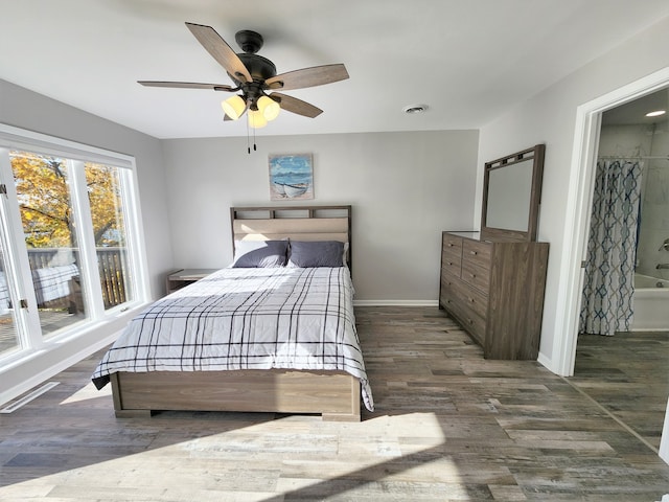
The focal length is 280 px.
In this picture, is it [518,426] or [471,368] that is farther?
[471,368]

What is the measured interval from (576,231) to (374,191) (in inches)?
85.5

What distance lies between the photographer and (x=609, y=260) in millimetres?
2840

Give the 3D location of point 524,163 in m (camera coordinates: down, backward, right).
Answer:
(-0.82, -2.60, 1.79)

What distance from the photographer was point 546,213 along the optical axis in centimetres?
236

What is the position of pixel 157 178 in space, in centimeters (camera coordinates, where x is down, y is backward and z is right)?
(-97, -369, -237)

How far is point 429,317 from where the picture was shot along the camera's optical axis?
3.48 m

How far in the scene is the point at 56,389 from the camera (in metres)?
2.16

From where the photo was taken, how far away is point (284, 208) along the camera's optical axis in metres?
3.74

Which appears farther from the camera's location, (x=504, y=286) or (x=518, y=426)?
(x=504, y=286)

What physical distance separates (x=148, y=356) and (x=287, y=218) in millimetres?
2371

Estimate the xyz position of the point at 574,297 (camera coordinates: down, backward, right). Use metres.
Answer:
(0.36, -2.15, 1.88)

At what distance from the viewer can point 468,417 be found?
71.1 inches

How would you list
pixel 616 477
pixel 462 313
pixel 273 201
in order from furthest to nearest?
pixel 273 201, pixel 462 313, pixel 616 477

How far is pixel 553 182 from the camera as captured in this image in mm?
2270

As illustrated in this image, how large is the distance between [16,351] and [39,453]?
1098mm

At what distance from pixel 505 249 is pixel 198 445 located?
269cm

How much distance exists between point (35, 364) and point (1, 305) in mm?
528

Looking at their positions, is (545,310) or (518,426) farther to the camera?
(545,310)

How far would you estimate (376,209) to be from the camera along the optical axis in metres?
3.74

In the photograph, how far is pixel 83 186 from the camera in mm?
2748

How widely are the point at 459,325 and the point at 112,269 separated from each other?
408 centimetres

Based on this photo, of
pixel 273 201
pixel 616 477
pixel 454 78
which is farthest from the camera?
pixel 273 201
